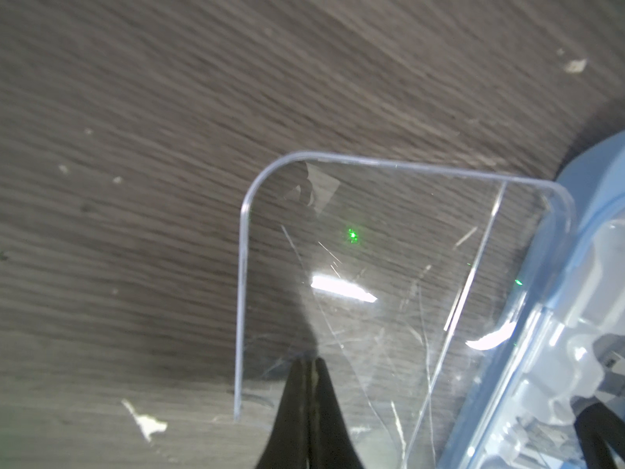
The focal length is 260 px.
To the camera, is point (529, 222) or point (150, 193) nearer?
point (150, 193)

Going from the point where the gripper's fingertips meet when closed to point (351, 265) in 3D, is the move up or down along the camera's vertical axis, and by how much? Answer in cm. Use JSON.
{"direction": "up", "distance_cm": 3.8}

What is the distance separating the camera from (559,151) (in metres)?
0.092

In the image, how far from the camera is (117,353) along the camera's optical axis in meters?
0.077

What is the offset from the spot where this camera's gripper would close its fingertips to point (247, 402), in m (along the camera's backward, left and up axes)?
(-0.001, 0.020, -0.010)

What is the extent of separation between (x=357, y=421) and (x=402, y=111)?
11.6 cm

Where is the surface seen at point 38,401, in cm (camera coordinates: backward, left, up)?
(-7.6, 8.3, -4.7)

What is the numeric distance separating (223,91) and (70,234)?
5.1cm

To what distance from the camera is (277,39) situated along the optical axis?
0.196ft

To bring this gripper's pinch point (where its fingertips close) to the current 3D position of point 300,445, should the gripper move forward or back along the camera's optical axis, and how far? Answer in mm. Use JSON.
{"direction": "back", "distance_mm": 34}

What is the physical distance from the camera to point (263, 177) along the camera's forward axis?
0.231ft

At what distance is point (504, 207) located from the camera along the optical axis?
0.095 m

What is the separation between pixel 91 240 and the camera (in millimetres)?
65

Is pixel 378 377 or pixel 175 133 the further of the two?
pixel 378 377

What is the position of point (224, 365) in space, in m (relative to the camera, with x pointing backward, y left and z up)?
(-0.089, 0.030, -0.042)

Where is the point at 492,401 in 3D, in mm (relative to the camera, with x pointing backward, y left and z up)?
(-112, -73, -64)

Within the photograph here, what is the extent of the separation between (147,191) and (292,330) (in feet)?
0.198

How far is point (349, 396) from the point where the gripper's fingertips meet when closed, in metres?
0.028

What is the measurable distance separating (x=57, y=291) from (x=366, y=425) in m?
0.124

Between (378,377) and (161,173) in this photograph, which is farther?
(378,377)

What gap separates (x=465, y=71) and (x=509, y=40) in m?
0.014

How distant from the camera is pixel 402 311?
0.330ft

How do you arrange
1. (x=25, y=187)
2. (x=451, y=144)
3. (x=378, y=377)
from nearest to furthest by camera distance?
(x=25, y=187) → (x=451, y=144) → (x=378, y=377)

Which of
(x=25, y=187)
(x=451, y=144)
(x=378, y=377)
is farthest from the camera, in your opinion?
(x=378, y=377)

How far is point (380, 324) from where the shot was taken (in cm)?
10.0

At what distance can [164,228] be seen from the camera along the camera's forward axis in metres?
0.068

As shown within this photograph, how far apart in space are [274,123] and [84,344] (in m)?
0.080
